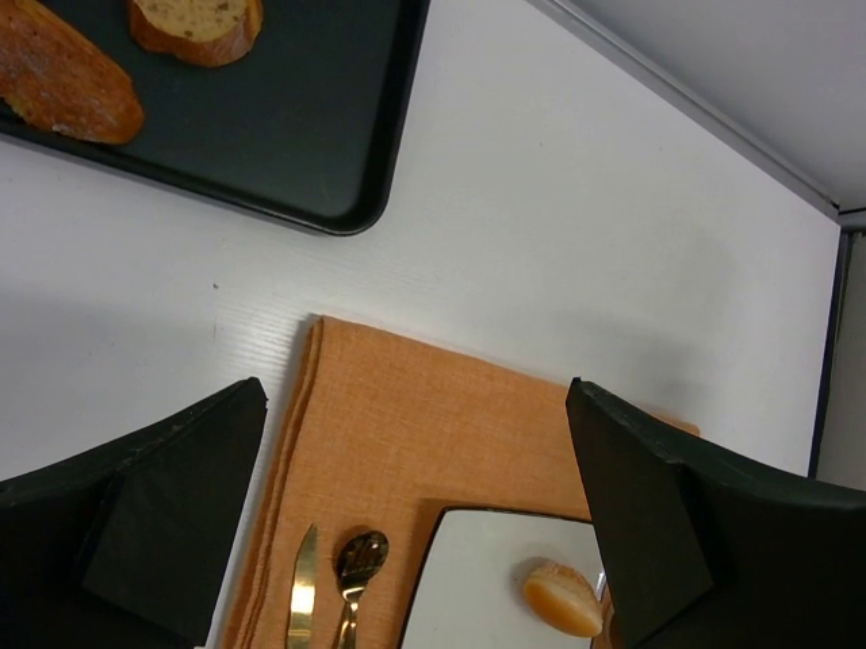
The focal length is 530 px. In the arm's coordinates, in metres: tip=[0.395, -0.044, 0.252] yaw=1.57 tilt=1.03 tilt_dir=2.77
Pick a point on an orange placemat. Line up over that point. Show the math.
Orange placemat: at (403, 429)
Spot straight below the gripper: (241, 370)
Error right in the image: about 0.116 m
Error up in the image: about -0.048 m
Image right, in the arm's axes = (cos(yaw), sin(yaw)) = (cos(1.57), sin(1.57)) = (0.001, 1.000)
Image up, in the arm's axes = (-sin(yaw), cos(yaw)) = (-1.000, 0.001)
Move = error right * image right + error up * image up = 0.116 * (0.001, 1.000) + (-0.048) * (-1.000, 0.001) = (0.048, 0.116) m
Goal = tip + move = (0.395, -0.044) + (0.048, 0.116) = (0.443, 0.072) m
Length of the move = sqrt(0.048^2 + 0.116^2) = 0.126 m
Lined up before moving (within 0.02 m)? 0.126 >= 0.02, so no
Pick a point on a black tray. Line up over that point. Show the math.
Black tray: at (284, 134)
Spot straight below the gripper: (241, 370)
Error right in the image: about 0.026 m
Error up in the image: about 0.165 m
Image right, in the arm's axes = (cos(yaw), sin(yaw)) = (cos(1.57), sin(1.57)) = (0.001, 1.000)
Image up, in the arm's axes = (-sin(yaw), cos(yaw)) = (-1.000, 0.001)
Move = error right * image right + error up * image up = 0.026 * (0.001, 1.000) + 0.165 * (-1.000, 0.001) = (-0.165, 0.026) m
Goal = tip + move = (0.395, -0.044) + (-0.165, 0.026) = (0.230, -0.018) m
Length of the move = sqrt((-0.165)^2 + 0.026^2) = 0.167 m
Lined up before moving (within 0.02 m)? 0.167 >= 0.02, so no
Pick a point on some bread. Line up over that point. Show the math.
Bread: at (61, 84)
Spot straight below the gripper: (241, 370)
Error right in the image: about -0.103 m
Error up in the image: about 0.159 m
Image right, in the arm's axes = (cos(yaw), sin(yaw)) = (cos(1.57), sin(1.57)) = (0.001, 1.000)
Image up, in the arm's axes = (-sin(yaw), cos(yaw)) = (-1.000, 0.001)
Move = error right * image right + error up * image up = -0.103 * (0.001, 1.000) + 0.159 * (-1.000, 0.001) = (-0.159, -0.103) m
Goal = tip + move = (0.395, -0.044) + (-0.159, -0.103) = (0.236, -0.147) m
Length of the move = sqrt((-0.159)^2 + (-0.103)^2) = 0.189 m
Lined up before moving (within 0.02 m)? 0.189 >= 0.02, so no
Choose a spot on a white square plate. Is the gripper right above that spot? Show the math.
White square plate: at (482, 553)
Spot straight below the gripper: (241, 370)
Error right in the image: about 0.192 m
Error up in the image: about -0.158 m
Image right, in the arm's axes = (cos(yaw), sin(yaw)) = (cos(1.57), sin(1.57)) = (0.001, 1.000)
Image up, in the arm's axes = (-sin(yaw), cos(yaw)) = (-1.000, 0.001)
Move = error right * image right + error up * image up = 0.192 * (0.001, 1.000) + (-0.158) * (-1.000, 0.001) = (0.158, 0.192) m
Goal = tip + move = (0.395, -0.044) + (0.158, 0.192) = (0.553, 0.148) m
Length of the move = sqrt(0.158^2 + 0.192^2) = 0.249 m
Lined up (within 0.02 m)? 0.249 >= 0.02, so no
